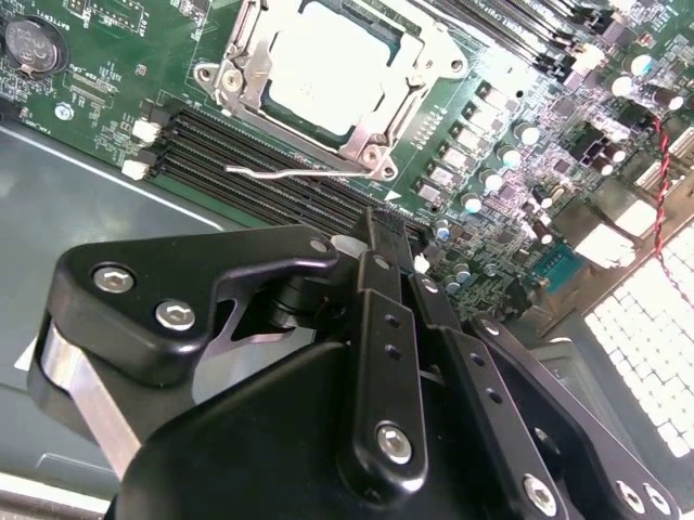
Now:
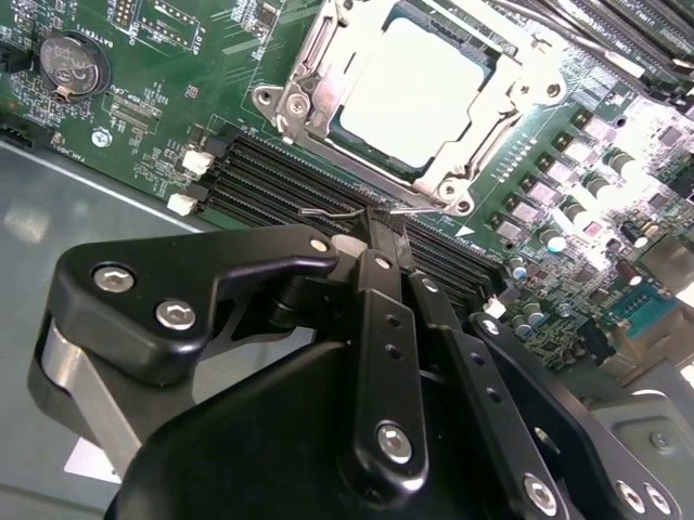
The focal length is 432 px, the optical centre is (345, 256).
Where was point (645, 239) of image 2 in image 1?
[550, 201]
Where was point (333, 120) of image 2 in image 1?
[263, 93]
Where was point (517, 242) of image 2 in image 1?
[441, 205]
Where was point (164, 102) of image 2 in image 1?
[117, 79]
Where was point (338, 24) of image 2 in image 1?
[261, 8]
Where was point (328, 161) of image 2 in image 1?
[264, 132]
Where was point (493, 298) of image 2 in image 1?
[420, 256]
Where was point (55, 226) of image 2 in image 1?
[23, 190]
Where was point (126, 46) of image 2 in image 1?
[81, 28]
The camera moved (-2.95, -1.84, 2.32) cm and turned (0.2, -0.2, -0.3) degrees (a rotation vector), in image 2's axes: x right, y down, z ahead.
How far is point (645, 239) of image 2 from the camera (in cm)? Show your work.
In image 1: (550, 201)
Lens distortion: small
Corrected for the turn = (550, 201) rotated by (-0.2, 0.2, 0.3) degrees = (552, 204)
Disparity in x = 552 − 645 = -93 px
Pixels from centre = 552 − 345 = 207 px
Depth = (focal length × move right − pixels from centre × move ahead) ÷ disparity = (432 × (-2.95) − 207 × 2.32) ÷ (-93) = (-1274.4 − 480.24) ÷ (-93) = -1754.64 ÷ (-93) = 18.9 cm
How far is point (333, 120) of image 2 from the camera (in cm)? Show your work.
In image 1: (263, 93)
Lens distortion: small
Corrected for the turn = (263, 93) rotated by (-0.2, 0.2, 0.3) degrees = (266, 94)
Disparity in x = 266 − 333 = -67 px
Pixels from centre = 266 − 345 = -79 px
Depth = (focal length × move right − pixels from centre × move ahead) ÷ disparity = (432 × (-2.95) − (-79) × 2.32) ÷ (-67) = (-1274.4 − (-183.28)) ÷ (-67) = -1091.12 ÷ (-67) = 16.3 cm
